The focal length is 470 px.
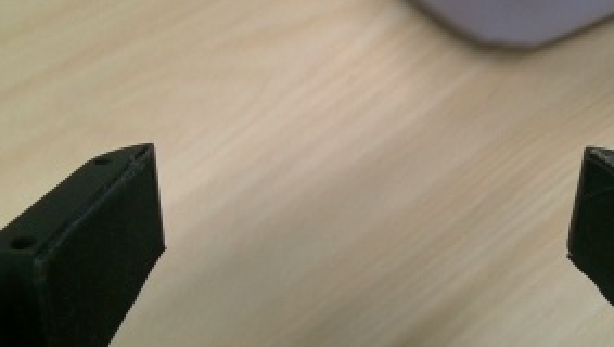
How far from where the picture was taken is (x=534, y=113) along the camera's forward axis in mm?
164

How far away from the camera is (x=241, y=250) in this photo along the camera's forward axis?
0.150 m

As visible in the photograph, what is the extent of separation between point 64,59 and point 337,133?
11.3 cm

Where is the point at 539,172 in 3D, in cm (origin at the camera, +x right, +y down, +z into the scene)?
(7.8, 0.0, 15.5)

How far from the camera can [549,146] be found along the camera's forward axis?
0.158 m

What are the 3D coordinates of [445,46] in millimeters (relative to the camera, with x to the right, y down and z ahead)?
(54, -49, 177)

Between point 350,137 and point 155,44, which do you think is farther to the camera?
point 155,44

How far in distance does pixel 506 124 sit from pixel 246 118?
9.2 centimetres

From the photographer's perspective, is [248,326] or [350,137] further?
[350,137]

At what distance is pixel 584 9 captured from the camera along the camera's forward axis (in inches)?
6.14

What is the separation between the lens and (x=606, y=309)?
136mm

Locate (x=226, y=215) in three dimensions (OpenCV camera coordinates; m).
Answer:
(-0.026, 0.014, 0.155)

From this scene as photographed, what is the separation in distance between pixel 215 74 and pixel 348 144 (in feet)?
0.190

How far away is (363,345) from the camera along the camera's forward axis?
13.7cm

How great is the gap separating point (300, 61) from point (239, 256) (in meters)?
0.077

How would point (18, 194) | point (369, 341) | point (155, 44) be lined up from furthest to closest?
point (155, 44) > point (18, 194) > point (369, 341)

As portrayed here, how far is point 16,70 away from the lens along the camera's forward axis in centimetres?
18.5

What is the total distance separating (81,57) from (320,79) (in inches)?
3.75

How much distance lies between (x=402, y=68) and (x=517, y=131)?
47 millimetres

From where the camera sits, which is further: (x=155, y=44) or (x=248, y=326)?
(x=155, y=44)

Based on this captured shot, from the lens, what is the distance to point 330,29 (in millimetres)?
184

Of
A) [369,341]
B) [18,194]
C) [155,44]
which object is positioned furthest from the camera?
[155,44]

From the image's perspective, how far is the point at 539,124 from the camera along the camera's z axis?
0.162 meters
